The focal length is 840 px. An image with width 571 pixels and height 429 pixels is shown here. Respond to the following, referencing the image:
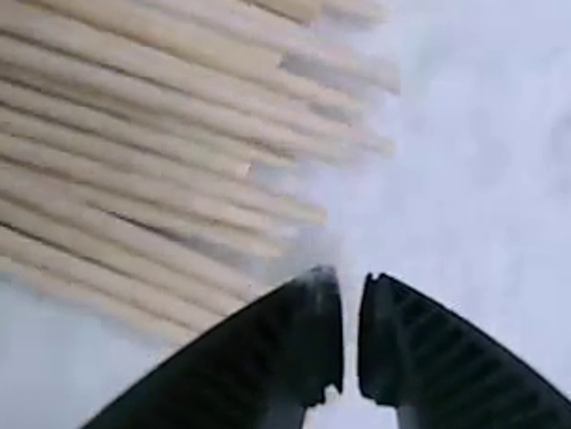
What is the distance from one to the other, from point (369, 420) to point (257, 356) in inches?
4.32

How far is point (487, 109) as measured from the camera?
0.720 feet

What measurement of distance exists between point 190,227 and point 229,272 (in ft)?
0.048

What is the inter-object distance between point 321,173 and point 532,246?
0.060 meters

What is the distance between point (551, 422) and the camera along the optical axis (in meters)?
0.094

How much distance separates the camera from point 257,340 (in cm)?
11.8

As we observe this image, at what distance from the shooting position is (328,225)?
21.5 centimetres

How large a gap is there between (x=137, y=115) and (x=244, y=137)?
2.6 cm

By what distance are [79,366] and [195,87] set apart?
0.235 feet

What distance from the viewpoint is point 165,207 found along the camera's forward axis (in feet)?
0.695

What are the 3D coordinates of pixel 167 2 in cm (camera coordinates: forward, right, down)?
(21.1, -2.9, -5.2)

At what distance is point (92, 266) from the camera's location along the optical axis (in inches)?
8.24

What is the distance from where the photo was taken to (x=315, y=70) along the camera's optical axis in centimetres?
21.5

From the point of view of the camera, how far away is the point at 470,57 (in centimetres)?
21.9

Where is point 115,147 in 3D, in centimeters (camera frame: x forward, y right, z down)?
(21.1, -4.1, -1.6)

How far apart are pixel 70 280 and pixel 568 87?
0.137 metres

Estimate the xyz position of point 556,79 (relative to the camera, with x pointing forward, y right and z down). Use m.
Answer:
(0.221, 0.073, -0.036)

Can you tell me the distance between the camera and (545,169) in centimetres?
21.9
